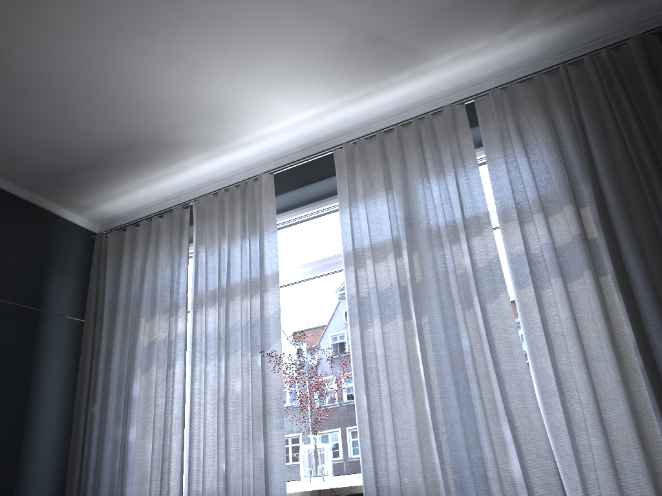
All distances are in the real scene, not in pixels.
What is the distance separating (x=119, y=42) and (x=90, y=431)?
96.0 inches

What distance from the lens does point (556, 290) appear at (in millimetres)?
2667

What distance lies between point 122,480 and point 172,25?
8.58 ft

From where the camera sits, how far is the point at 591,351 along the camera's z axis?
247 cm

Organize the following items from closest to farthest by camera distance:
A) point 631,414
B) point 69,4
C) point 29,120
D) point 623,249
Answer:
1. point 631,414
2. point 623,249
3. point 69,4
4. point 29,120

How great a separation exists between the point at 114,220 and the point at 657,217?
3790 millimetres

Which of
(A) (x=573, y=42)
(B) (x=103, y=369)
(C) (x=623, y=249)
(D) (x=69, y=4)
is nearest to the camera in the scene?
(C) (x=623, y=249)

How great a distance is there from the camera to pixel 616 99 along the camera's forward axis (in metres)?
2.85

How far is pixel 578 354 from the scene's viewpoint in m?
2.53

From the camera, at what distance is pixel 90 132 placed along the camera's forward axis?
3587mm

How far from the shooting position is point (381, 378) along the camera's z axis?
9.57 ft

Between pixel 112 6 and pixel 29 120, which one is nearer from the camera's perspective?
pixel 112 6

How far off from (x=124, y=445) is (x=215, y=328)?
921 millimetres

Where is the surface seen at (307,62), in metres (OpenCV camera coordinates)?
(-0.13, -1.08, 3.19)

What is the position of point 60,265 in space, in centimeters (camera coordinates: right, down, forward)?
(-201, 6, 427)

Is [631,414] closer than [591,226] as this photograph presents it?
Yes

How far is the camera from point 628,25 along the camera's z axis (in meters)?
3.11

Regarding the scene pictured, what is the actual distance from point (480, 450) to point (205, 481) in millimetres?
1526

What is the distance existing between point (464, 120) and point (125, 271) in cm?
252

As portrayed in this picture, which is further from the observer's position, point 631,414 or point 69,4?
point 69,4

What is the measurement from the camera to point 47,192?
4.17 m

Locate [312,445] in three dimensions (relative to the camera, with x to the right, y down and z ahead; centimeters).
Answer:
(-10, 103, 313)

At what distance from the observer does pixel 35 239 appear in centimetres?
413
